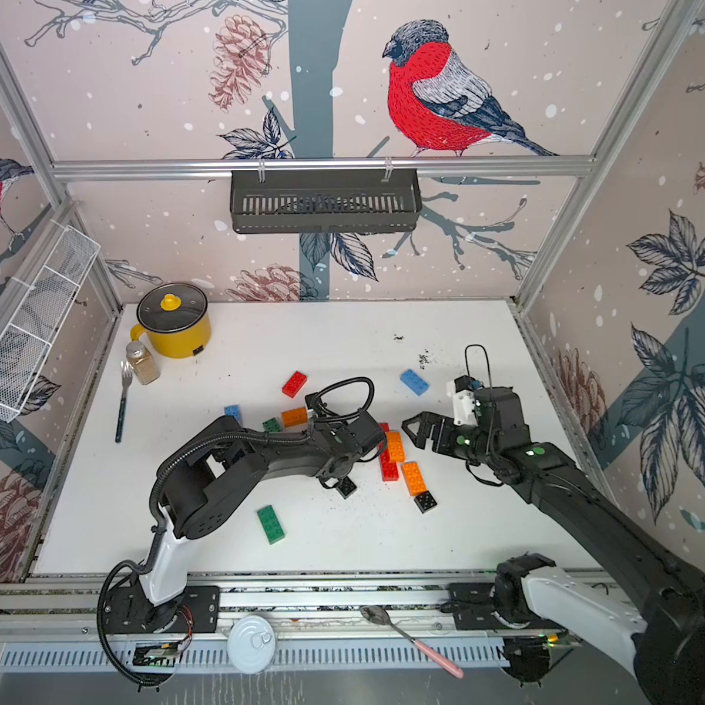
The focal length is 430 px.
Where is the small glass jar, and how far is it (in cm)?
(145, 368), 101.6 cm
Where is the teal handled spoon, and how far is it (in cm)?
(126, 371), 107.1 cm
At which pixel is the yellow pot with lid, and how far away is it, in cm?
(174, 316), 113.4 cm
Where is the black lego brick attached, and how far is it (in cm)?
(425, 502), 85.1 cm
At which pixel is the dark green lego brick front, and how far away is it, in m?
(274, 531), 0.822 m
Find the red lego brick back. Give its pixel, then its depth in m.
(295, 383), 1.032 m
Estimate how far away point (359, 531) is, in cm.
83.7
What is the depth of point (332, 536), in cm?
83.3
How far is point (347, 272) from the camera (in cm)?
120.4
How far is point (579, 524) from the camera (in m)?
0.51
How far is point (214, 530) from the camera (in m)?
0.53
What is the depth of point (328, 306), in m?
1.26
